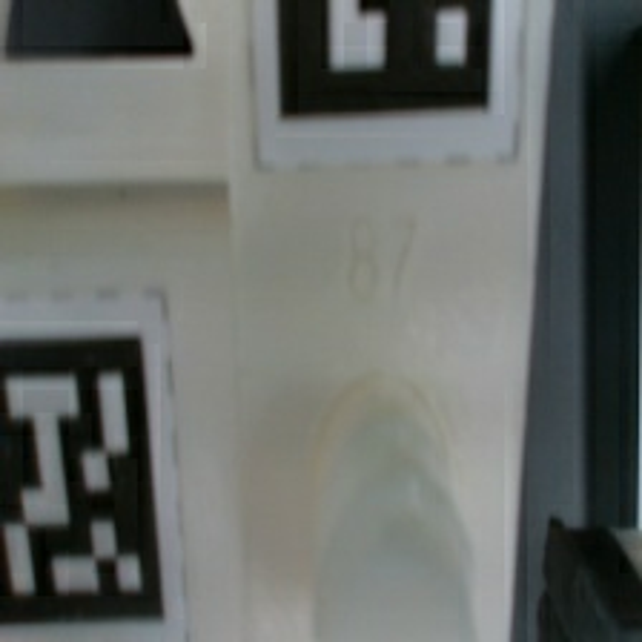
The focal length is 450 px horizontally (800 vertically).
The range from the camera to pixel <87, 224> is 5 cm.
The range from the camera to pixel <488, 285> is 5 cm.
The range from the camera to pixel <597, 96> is 14 cm.
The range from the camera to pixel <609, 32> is 14 cm.
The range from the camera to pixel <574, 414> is 16 cm.
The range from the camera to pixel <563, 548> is 8 cm.
